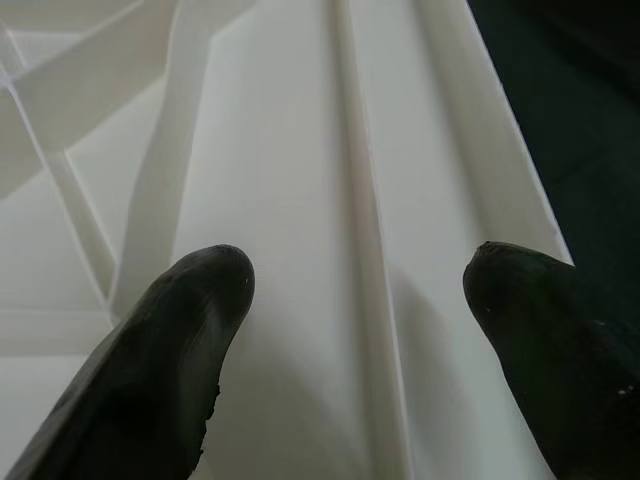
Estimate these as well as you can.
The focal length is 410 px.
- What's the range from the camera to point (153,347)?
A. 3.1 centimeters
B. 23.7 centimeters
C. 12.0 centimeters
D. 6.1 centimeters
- D
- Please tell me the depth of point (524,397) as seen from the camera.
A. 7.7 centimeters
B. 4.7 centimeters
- A
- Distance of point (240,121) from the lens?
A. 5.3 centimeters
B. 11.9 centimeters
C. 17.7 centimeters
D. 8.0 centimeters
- C
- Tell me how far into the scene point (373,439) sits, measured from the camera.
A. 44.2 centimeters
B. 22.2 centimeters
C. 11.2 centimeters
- C
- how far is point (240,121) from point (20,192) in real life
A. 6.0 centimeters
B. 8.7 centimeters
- B
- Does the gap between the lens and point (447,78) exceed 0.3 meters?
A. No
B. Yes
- A
